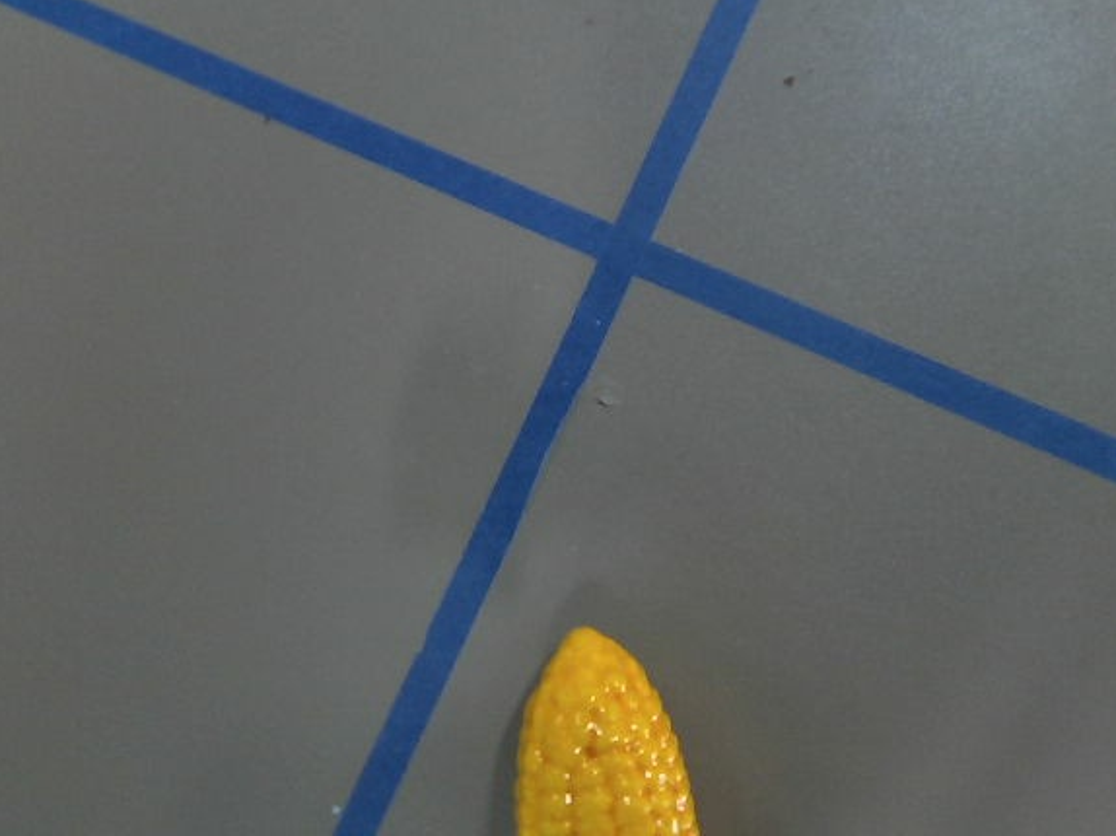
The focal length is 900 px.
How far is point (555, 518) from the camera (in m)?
0.23
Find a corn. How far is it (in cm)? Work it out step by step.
Pixel: (601, 772)
Opposite edges: (522, 731), (671, 731)
Span in the image = 671 - 522 = 149 px
Real span ≈ 3.3 cm
Distance from the camera = focal length · real span / span in the image = 900 · 3.3 / 149 = 19.9 cm
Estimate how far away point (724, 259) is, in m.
0.23
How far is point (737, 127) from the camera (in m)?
0.23
